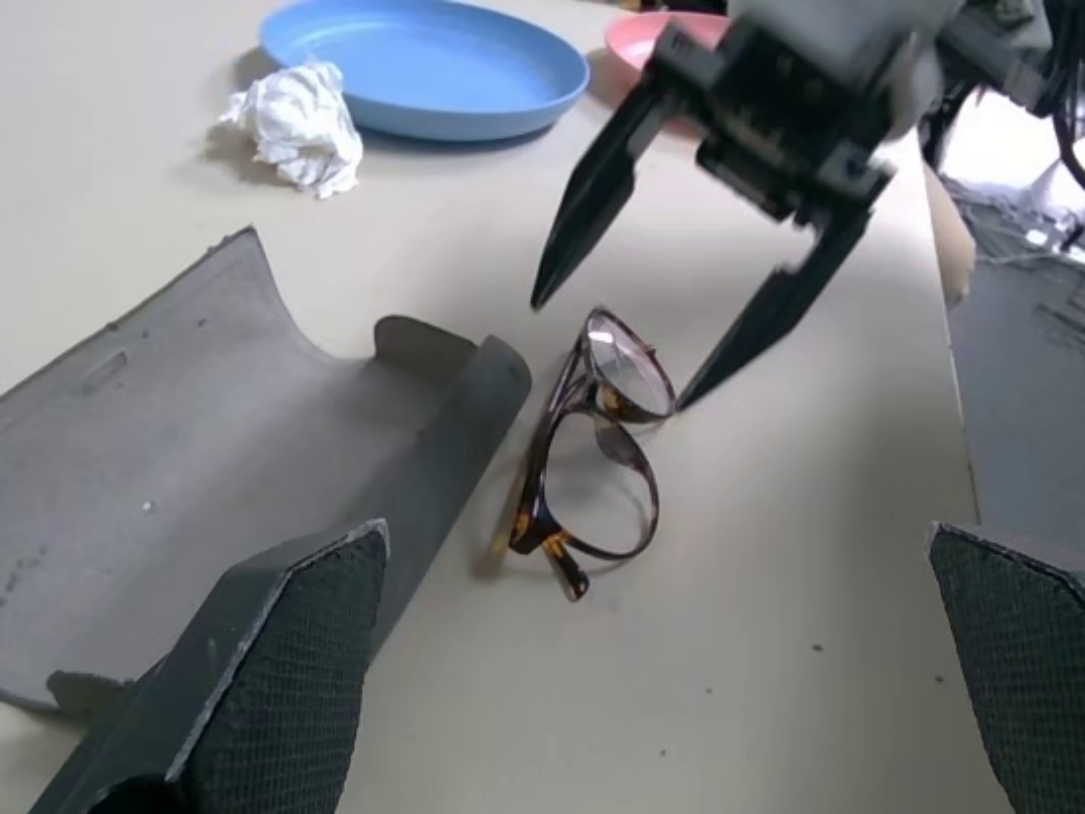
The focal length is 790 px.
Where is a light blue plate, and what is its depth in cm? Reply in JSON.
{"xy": [438, 70], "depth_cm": 49.5}
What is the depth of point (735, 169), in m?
0.26
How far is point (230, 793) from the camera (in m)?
0.06
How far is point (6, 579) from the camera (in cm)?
20.0
